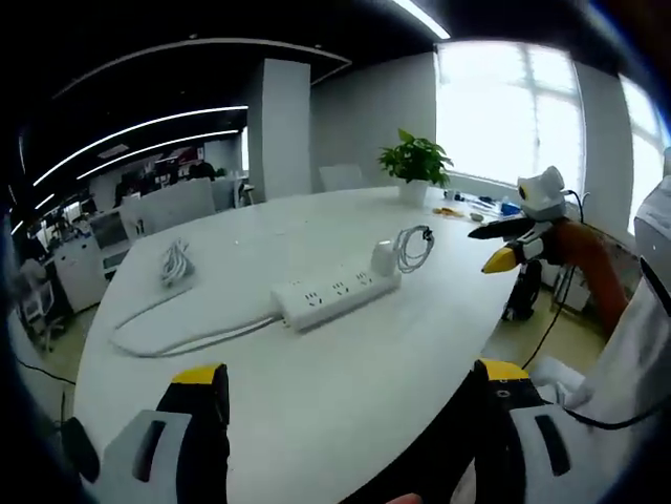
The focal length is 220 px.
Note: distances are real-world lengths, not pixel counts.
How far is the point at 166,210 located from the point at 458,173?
2.509 metres

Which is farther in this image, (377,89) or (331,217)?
(377,89)

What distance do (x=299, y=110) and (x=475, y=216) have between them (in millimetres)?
2746

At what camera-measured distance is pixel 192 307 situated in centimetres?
31.1

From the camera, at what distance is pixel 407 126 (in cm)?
223.3

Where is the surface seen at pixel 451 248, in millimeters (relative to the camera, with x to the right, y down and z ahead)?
(274, -37, 528)

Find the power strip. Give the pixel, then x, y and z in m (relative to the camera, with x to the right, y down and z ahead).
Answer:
(336, 297), at (-0.013, 0.049, 0.310)

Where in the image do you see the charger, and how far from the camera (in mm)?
(385,256), 341 mm

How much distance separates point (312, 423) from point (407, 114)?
9.465 feet

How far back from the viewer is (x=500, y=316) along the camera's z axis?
28.1 centimetres

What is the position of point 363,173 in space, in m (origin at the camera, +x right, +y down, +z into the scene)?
(0.254, -1.266, 2.983)

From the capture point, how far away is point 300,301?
293mm

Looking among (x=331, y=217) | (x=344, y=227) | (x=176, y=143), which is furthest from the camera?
(x=176, y=143)

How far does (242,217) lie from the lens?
0.856 meters

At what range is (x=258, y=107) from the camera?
223.5 cm

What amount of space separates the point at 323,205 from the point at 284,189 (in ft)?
6.787

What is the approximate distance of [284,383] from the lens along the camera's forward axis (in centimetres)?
20.3

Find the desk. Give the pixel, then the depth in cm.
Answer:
(346, 368), 22.5 cm

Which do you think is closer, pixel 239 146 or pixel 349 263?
pixel 349 263

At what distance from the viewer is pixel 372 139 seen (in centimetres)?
266.6
